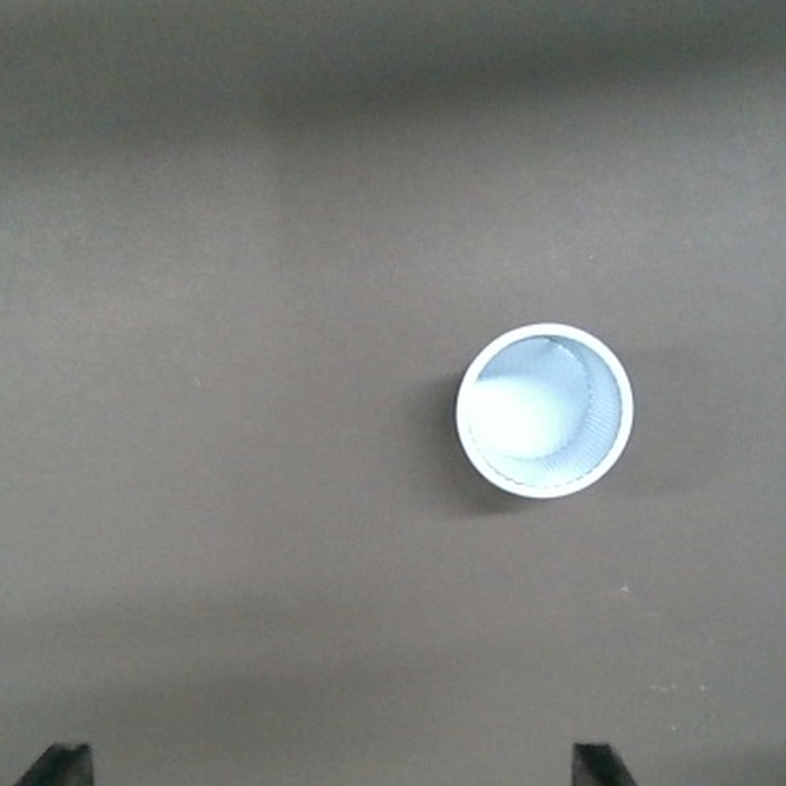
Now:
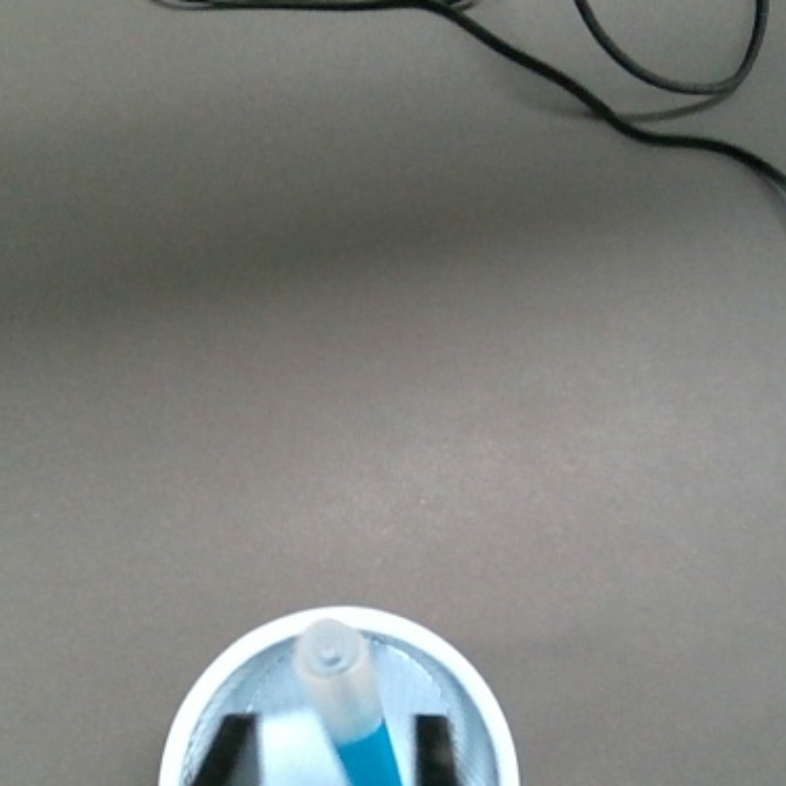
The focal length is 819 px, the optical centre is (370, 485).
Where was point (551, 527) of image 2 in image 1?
[669, 280]
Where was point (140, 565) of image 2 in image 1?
[413, 282]
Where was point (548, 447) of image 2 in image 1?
[678, 227]
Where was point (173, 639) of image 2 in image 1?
[431, 328]
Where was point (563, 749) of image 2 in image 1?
[652, 414]
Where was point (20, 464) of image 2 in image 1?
[341, 211]
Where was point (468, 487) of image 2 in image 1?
[621, 250]
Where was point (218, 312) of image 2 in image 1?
[471, 113]
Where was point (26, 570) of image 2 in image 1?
[345, 279]
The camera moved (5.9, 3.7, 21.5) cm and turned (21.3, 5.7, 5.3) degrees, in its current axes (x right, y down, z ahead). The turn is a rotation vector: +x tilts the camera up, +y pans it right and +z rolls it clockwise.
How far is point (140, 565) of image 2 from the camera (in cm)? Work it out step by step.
In image 1: (413, 282)
Lens distortion: small
Without the rotation = (413, 282) rotated by (-21.3, -5.7, -5.3) degrees = (326, 592)
Disparity in x = 326 − 140 = 186 px
Pixels from centre = 326 − 370 = -44 px
Depth = (focal length × move right − pixels from centre × move ahead) / disparity = (819 × 5.9 − (-44) × 21.5) / 186 = (4832.1 − (-946)) / 186 = 5778.1 / 186 = 31.1 cm
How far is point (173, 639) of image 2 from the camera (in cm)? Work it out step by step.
In image 1: (431, 328)
Lens distortion: small
Without the rotation = (431, 328) rotated by (-21.3, -5.7, -5.3) degrees = (348, 635)
Disparity in x = 348 − 173 = 175 px
Pixels from centre = 348 − 370 = -22 px
Depth = (focal length × move right − pixels from centre × move ahead) / disparity = (819 × 5.9 − (-22) × 21.5) / 175 = (4832.1 − (-473)) / 175 = 5305.1 / 175 = 30.3 cm
